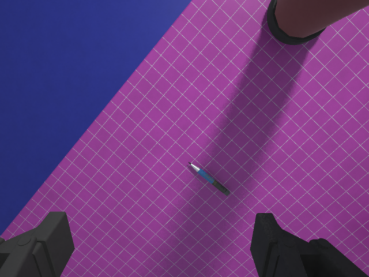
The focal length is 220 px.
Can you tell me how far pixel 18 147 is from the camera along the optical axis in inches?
45.61

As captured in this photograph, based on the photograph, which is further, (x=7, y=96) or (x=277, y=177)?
(x=7, y=96)

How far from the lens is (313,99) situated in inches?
14.23

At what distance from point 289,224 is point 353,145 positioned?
17.3cm

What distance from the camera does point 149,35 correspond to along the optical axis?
1.013 meters

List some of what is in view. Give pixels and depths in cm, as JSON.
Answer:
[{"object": "pen", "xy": [210, 179], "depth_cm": 38.8}]

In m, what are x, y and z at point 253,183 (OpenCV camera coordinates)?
(0.123, 0.079, 0.394)

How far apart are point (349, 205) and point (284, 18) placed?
0.331 meters

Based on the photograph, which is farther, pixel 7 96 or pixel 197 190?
pixel 7 96

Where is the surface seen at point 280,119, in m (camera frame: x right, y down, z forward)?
(0.159, -0.032, 0.371)

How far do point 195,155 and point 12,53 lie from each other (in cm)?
117.2

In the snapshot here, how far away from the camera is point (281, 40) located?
34.2cm

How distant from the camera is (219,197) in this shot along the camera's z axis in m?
0.403

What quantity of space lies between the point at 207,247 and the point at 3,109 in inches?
48.93

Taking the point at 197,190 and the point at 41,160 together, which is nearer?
the point at 197,190

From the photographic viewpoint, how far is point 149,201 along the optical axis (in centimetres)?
41.4

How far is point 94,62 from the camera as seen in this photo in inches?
41.44

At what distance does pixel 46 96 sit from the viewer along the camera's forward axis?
3.606ft
